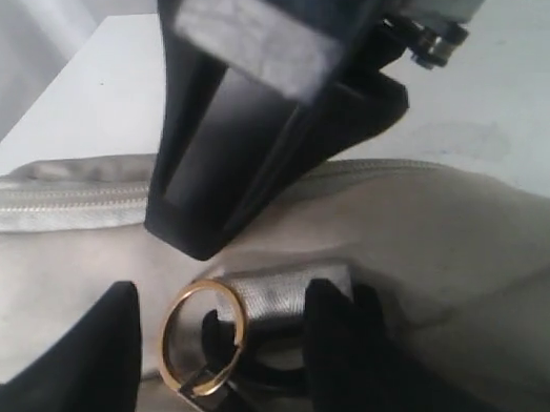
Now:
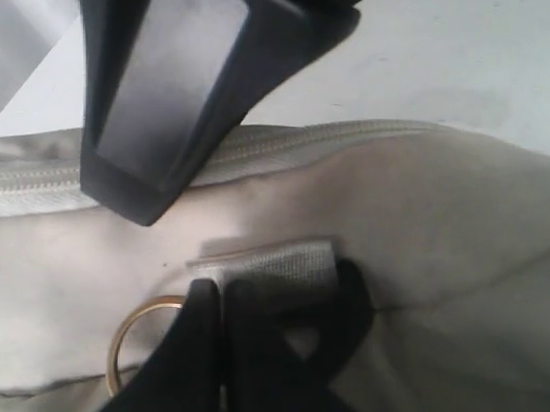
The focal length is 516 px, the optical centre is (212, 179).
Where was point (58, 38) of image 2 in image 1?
[75, 51]
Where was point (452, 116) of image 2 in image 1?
[456, 148]
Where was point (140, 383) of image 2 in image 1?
on the gripper
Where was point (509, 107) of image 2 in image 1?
[510, 142]
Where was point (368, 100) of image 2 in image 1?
hidden
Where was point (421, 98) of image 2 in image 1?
[426, 129]
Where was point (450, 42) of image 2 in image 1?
[455, 77]
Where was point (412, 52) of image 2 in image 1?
[419, 84]
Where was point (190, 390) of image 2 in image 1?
on the gripper
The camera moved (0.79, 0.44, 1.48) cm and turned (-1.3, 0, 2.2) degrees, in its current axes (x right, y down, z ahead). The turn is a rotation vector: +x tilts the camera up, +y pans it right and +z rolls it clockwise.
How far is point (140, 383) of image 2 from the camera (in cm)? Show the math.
Same point in image 1: it moves with the camera, so can't triangulate
Estimated depth: about 7.7 cm
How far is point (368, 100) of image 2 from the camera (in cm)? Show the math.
Same point in image 1: hidden, so can't triangulate
Estimated depth: about 32.5 cm
